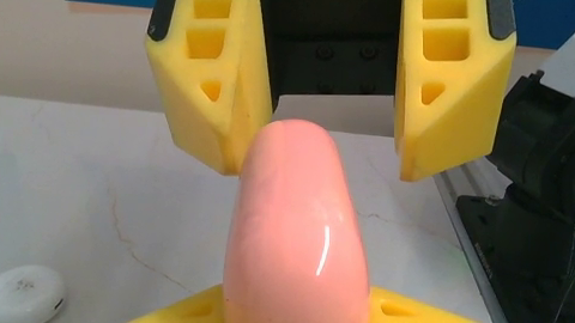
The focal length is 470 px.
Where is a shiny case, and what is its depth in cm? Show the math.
Pixel: (297, 268)
Edge pixels: (224, 271), (367, 271)
Size in pixels = 367 - 224 = 143 px
Real size ≈ 2.0 cm
Distance from the camera = focal length * real size / size in pixels = 470 * 2.0 / 143 = 6.6 cm
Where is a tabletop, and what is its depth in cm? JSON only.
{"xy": [88, 172], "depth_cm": 47.3}
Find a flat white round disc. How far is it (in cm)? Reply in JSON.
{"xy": [22, 298], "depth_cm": 28.9}
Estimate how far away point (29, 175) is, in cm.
45.9
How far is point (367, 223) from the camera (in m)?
0.43
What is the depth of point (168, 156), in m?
0.52
